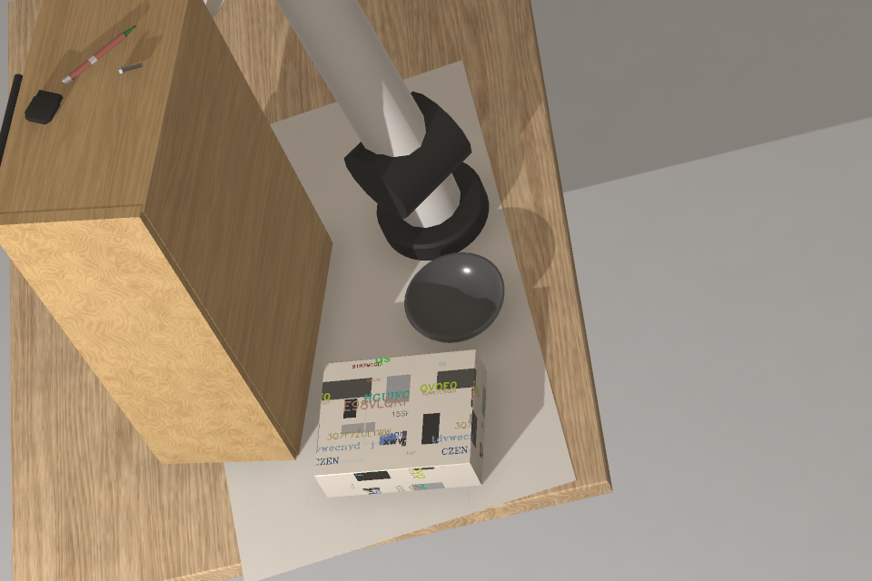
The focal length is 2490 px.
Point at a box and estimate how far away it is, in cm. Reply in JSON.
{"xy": [401, 424], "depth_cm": 294.9}
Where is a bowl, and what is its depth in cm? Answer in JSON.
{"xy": [454, 297], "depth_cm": 309.0}
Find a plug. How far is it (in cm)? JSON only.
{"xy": [43, 107], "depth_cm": 270.4}
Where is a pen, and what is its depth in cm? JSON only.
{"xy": [96, 56], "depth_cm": 272.9}
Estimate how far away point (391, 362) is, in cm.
300.1
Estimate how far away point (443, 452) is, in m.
2.913
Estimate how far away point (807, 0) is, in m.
4.064
